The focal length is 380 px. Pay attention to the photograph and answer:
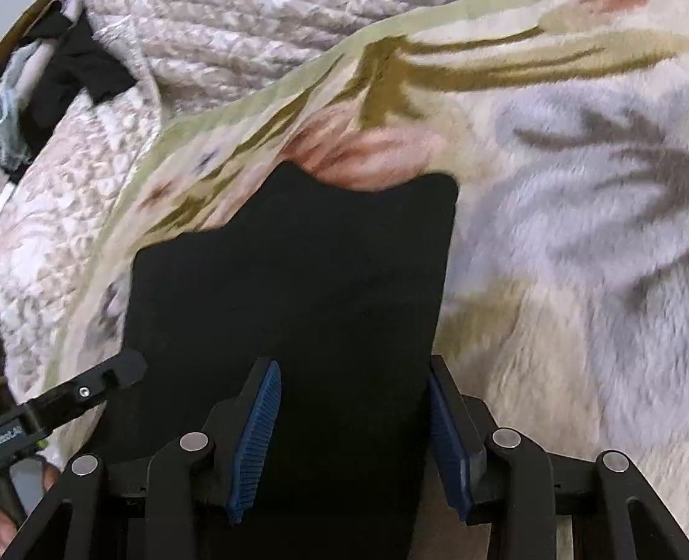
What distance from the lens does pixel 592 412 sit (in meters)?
0.08

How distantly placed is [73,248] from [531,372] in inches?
20.71

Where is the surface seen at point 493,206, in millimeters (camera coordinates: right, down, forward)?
(60, -30, 144)

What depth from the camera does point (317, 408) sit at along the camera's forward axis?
0.12m

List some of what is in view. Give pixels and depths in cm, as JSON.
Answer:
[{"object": "blanket", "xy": [657, 290], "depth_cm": 8.8}]

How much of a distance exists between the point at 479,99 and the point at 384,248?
0.382 ft

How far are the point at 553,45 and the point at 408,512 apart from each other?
258 mm

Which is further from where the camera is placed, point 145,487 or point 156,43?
point 156,43

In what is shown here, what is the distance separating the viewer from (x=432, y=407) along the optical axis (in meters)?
0.10

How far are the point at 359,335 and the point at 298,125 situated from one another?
21.8 centimetres

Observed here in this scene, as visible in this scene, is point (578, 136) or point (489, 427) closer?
point (489, 427)

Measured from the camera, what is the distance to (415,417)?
109 millimetres

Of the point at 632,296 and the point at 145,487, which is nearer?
the point at 145,487

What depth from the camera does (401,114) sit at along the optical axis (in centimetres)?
22.6

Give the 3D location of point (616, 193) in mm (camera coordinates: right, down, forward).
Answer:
(101, -31, 112)

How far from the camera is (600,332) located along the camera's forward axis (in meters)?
0.09

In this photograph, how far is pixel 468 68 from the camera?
0.22 m

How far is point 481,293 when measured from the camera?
0.13 m
